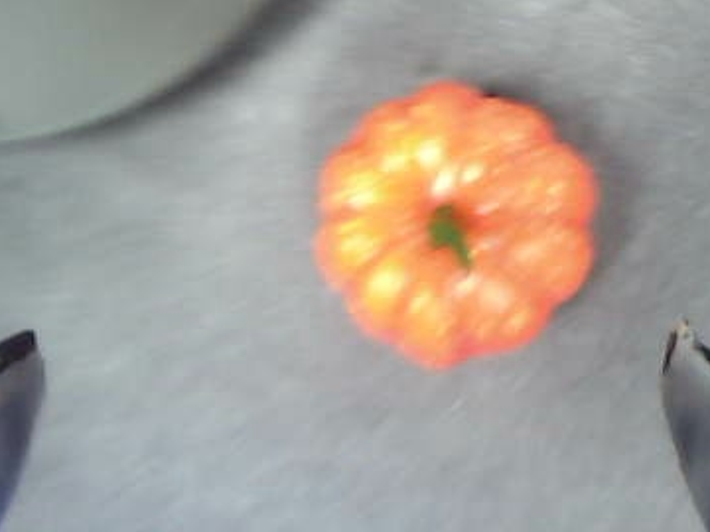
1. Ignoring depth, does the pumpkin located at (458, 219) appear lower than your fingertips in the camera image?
no
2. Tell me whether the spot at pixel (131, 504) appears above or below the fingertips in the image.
below
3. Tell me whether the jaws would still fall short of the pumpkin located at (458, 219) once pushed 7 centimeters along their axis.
yes
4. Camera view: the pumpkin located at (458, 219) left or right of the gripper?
right
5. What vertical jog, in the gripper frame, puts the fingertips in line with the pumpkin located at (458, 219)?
down 2.7 centimeters
